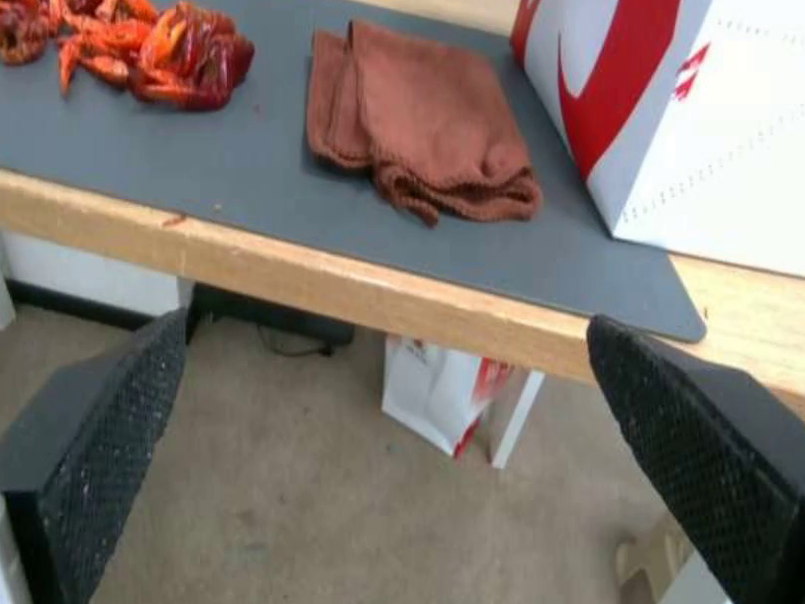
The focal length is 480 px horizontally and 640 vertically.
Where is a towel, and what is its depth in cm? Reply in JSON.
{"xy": [423, 129], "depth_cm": 32.3}
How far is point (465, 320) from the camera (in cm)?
23.5
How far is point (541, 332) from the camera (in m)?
0.23
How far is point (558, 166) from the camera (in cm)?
34.2
